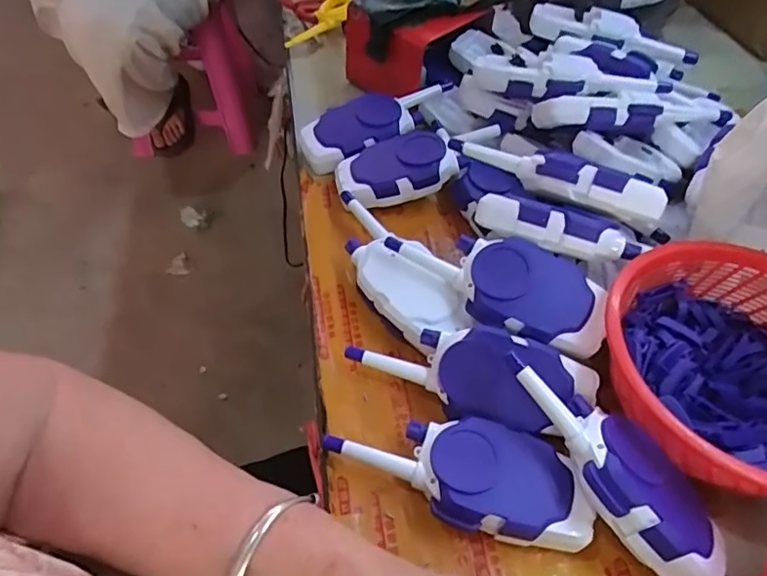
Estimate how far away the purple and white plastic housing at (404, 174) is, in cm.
51.0
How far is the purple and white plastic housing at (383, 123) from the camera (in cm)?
55.6
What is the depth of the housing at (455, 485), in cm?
35.2
